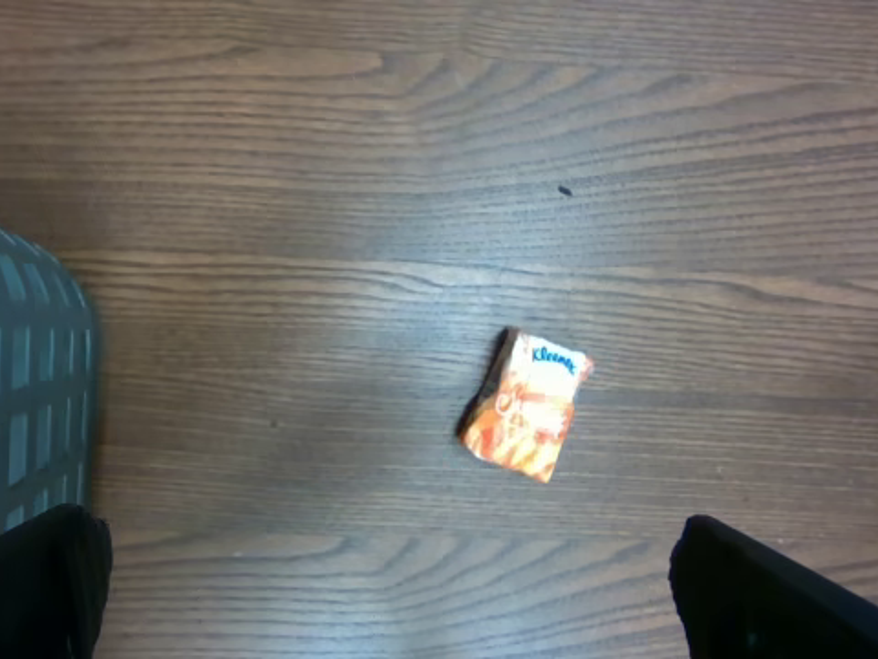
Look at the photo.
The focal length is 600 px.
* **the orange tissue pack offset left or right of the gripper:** Right: 76 millimeters
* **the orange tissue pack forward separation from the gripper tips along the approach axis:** 202 millimeters
